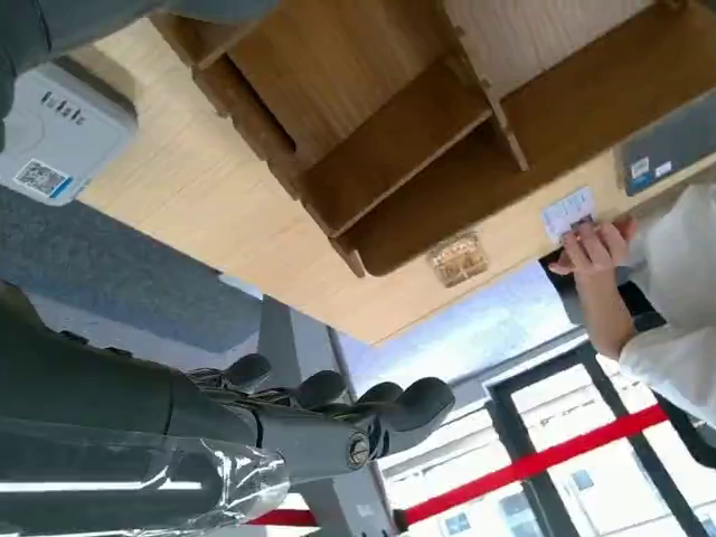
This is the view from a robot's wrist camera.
How far off is the sensor seen at (458,257) from the box seen at (408,134)? A rough figure will do. Write numbers in words.
thirty-three centimetres

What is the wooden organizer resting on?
It is on a light wooden table.

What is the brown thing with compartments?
It is a wooden organizer or shelf unit.

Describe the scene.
A light wooden table holds a brown wooden organizer with compartments, along with a few small items and a pale device. Dark robotic hand parts fill the lower left, and a person in white reaches onto the table from the right. Behind them are bright windows with a red band running across.

Please verify whether the lens is less than 30 centimetres from the box seen at (408,134). Write 1 for yes and 0 for no.
1

